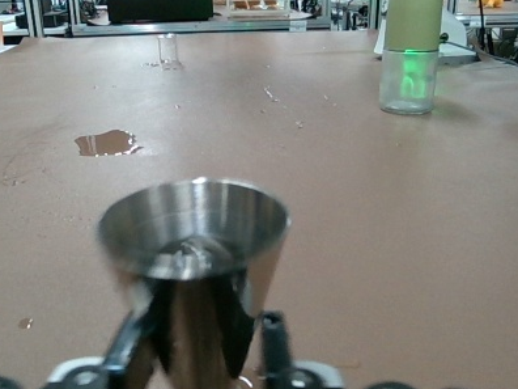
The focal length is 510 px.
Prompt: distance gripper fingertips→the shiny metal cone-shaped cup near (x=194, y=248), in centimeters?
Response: That's about 4.8 cm.

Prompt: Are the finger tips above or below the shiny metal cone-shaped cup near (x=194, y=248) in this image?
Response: In the image, the finger tips are below the shiny metal cone-shaped cup near (x=194, y=248).

